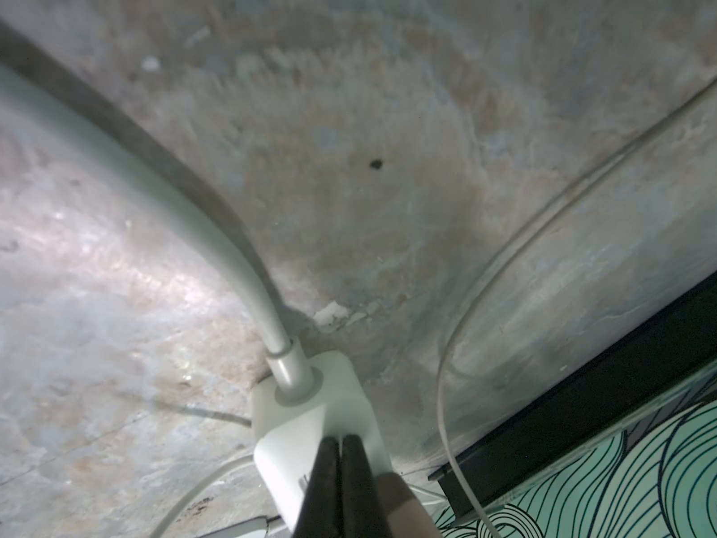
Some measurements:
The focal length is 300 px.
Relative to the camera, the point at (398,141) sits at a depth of 7.5 cm.
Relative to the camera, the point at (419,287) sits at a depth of 11.4 cm.
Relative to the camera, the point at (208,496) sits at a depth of 14.9 cm.
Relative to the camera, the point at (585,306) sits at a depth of 19.4 cm.
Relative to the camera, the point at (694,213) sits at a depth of 17.4 cm.
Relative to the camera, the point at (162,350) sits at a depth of 8.3 cm.
